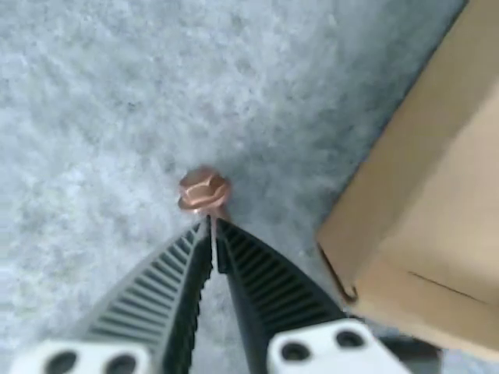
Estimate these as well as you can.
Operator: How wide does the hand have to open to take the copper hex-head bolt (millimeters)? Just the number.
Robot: 18
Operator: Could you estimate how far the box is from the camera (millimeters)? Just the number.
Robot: 160
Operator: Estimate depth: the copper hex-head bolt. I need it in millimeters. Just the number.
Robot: 130
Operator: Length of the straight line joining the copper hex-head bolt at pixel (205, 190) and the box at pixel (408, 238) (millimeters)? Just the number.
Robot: 95
